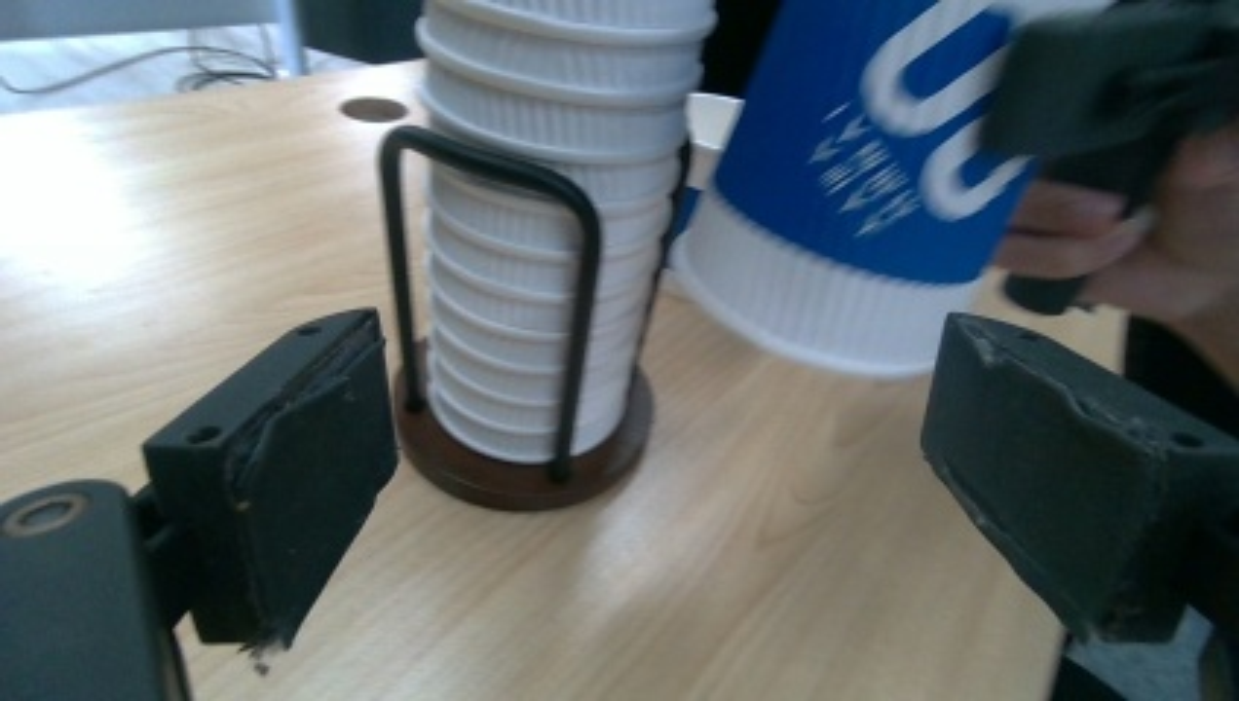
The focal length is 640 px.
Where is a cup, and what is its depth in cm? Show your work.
Location: (831, 255)
Opposite edges: (750, 92), (1009, 207)
Size in the image = √((1009 − 750)² + (207 − 92)²) = 283 px
True size ≈ 5.9 cm
Depth = focal length × true size / size in the image = 640 × 5.9 / 283 = 13.3 cm
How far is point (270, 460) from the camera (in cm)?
6.9
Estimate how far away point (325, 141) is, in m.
0.43
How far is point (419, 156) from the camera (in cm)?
43.5
